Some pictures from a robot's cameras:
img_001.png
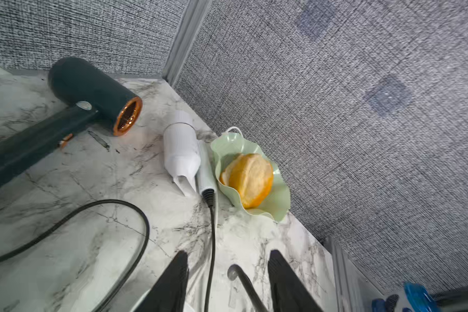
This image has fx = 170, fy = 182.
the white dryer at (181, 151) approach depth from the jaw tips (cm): 20
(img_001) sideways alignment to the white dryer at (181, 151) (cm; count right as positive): -7
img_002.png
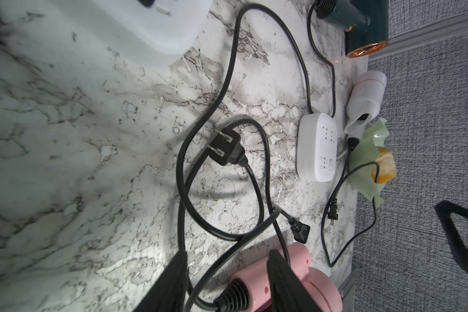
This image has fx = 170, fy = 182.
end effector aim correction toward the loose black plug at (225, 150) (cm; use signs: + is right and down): (+0, -3)
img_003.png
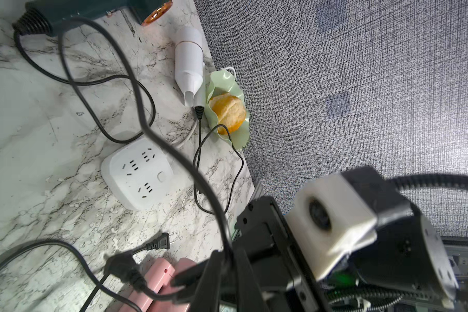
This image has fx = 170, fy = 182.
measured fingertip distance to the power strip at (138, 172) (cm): 23
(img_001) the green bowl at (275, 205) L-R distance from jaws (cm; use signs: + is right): +11
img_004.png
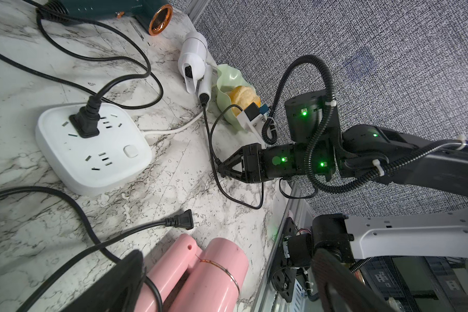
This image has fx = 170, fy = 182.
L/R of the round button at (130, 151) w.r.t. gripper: left
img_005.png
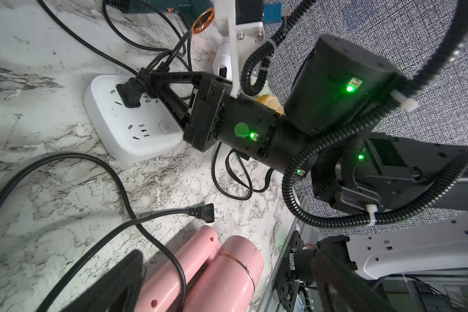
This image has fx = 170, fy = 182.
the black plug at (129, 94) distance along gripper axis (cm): 15
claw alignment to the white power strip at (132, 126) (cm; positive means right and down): (-11, -3)
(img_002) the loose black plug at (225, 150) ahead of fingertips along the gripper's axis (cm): 6
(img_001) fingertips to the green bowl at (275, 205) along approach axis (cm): 23
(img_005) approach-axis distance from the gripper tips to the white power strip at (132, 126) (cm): 13
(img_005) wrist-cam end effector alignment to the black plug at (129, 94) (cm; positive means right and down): (-11, -6)
